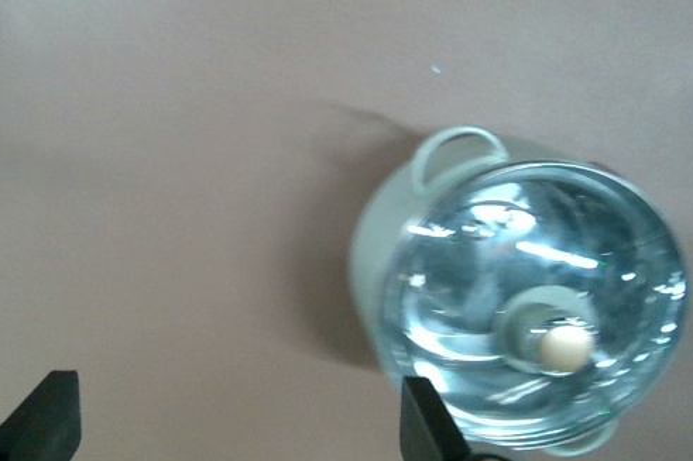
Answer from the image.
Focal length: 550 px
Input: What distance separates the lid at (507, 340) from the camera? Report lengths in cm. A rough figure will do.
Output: Seen from the camera, the lid at (507, 340) lies at a depth of 39 cm.
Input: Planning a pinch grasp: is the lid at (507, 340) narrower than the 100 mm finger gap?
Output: No
